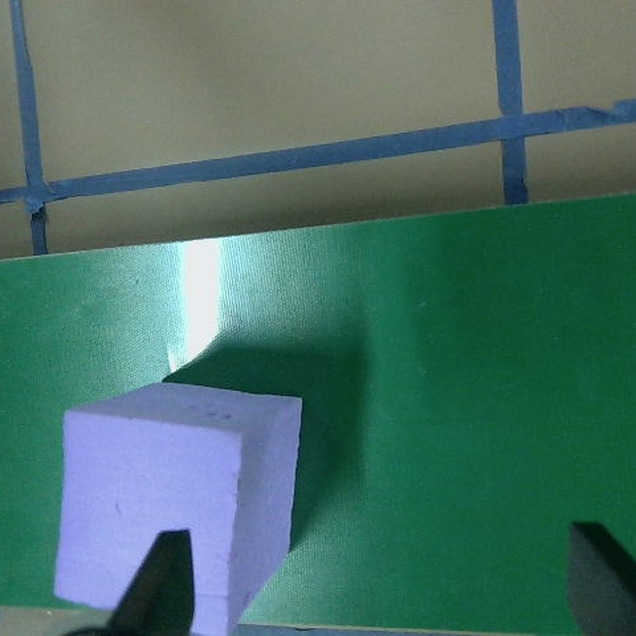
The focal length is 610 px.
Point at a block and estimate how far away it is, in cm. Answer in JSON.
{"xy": [160, 456], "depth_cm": 19.1}
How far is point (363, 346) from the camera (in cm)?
22.4
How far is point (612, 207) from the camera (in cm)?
20.0
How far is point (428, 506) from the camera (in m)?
0.221
